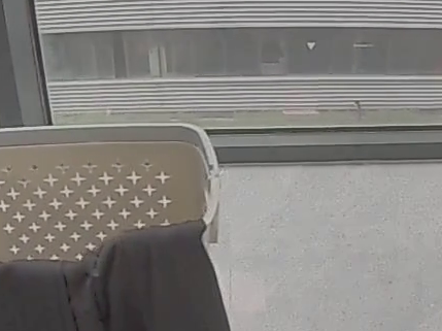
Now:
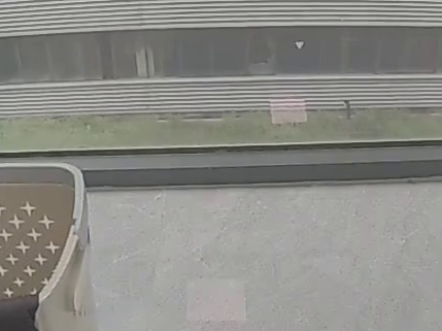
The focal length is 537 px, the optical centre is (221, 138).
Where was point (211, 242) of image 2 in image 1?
[277, 212]
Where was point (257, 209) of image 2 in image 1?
[314, 184]
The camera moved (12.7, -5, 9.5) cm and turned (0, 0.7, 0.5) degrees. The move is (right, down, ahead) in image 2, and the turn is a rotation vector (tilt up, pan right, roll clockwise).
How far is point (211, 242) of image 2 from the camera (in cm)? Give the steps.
Same point in image 1: (277, 212)
Lens distortion: small
Corrected for the turn = (277, 212) rotated by (0, -0.7, -0.5) degrees = (271, 211)
Disparity in x = 271 - 211 = 60 px
Pixels from centre = 271 - 221 = 50 px
Depth = (focal length * move right - pixels from centre * move ahead) / disparity = (537 * 12.7 - 50 * 9.5) / 60 = (6819.9 - 475) / 60 = 6344.9 / 60 = 105.7 cm
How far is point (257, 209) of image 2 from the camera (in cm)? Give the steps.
Same point in image 1: (314, 184)
Lens distortion: small
Corrected for the turn = (314, 184) rotated by (0, -0.7, -0.5) degrees = (308, 183)
Disparity in x = 308 - 257 = 51 px
Pixels from centre = 308 - 221 = 87 px
Depth = (focal length * move right - pixels from centre * move ahead) / disparity = (537 * 12.7 - 87 * 9.5) / 51 = (6819.9 - 826.5) / 51 = 5993.4 / 51 = 117.5 cm
